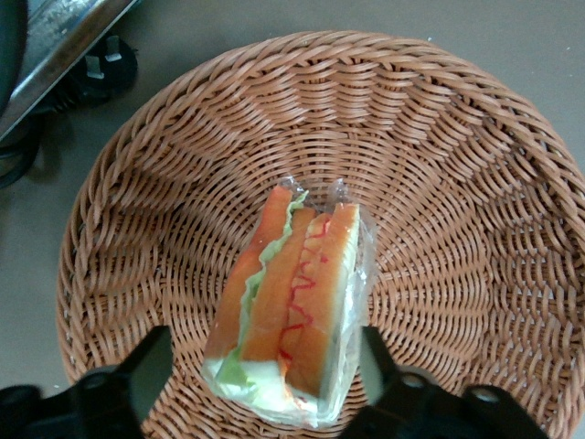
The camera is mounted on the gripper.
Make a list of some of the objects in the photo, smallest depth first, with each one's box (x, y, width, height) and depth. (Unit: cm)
1. wrapped hot dog sandwich: [203, 180, 172, 247]; 11.3 cm
2. brown wicker basket: [58, 32, 527, 406]; 21.9 cm

